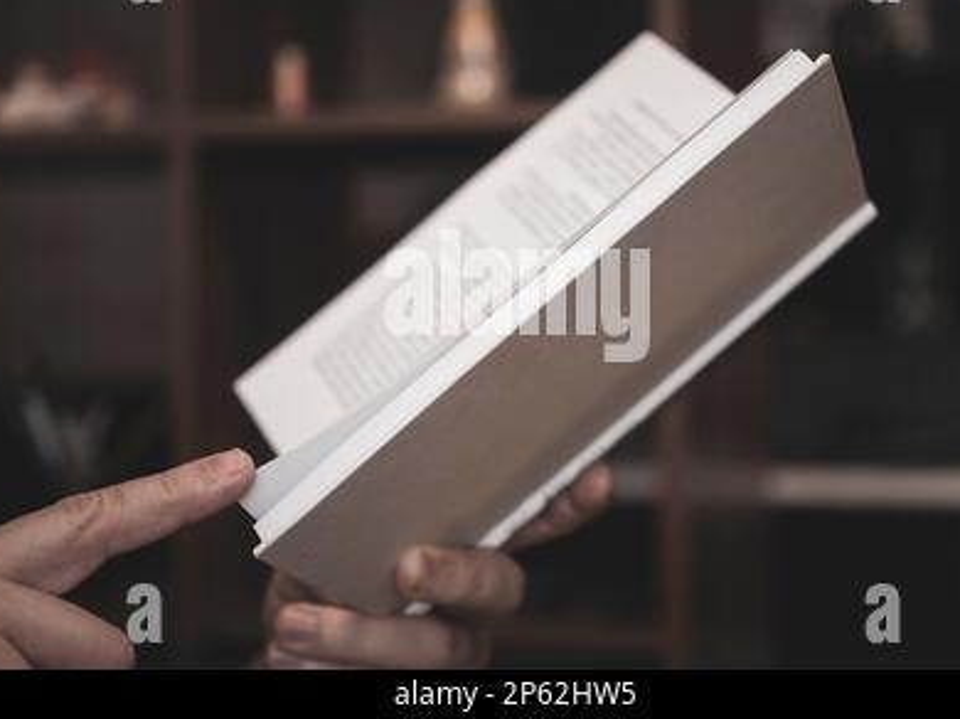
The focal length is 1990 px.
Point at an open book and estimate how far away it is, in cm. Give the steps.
Pixel: (537, 262)
Endpoints: (257, 552), (833, 80)
Size in the image = sqrt((833 - 257)^2 + (552 - 80)^2) = 745 px
Actual size ≈ 22.5 cm
Distance = focal length * actual size / size in the image = 1990 * 22.5 / 745 = 60.1 cm
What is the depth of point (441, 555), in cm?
64.2
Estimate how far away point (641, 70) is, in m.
0.642
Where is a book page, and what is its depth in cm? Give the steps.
Pixel: (488, 217)
Endpoints: (262, 424), (690, 65)
Size in the image = sqrt((690 - 262)^2 + (424 - 65)^2) = 559 px
Actual size ≈ 18.1 cm
Distance = focal length * actual size / size in the image = 1990 * 18.1 / 559 = 64.4 cm
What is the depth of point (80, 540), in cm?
57.2
